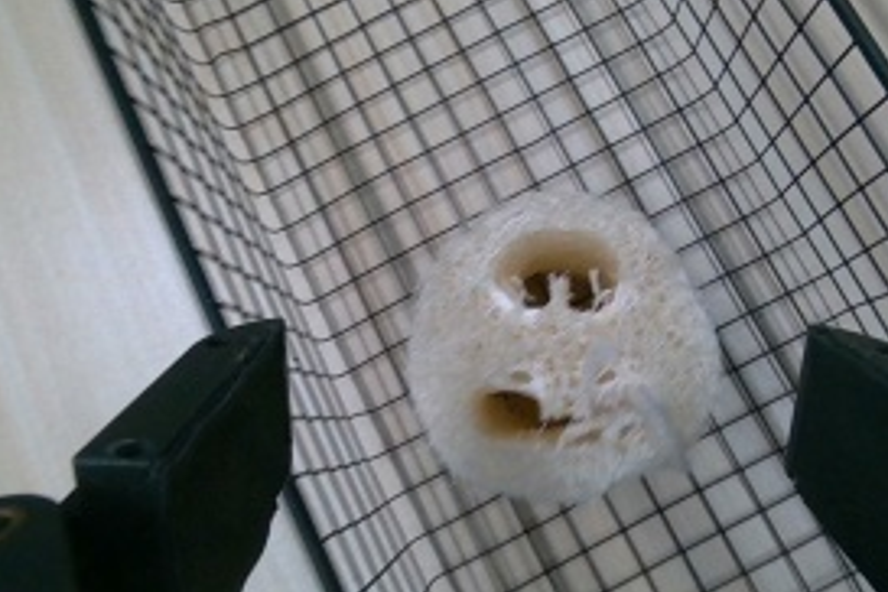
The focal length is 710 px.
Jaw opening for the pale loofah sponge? 2.3 inches
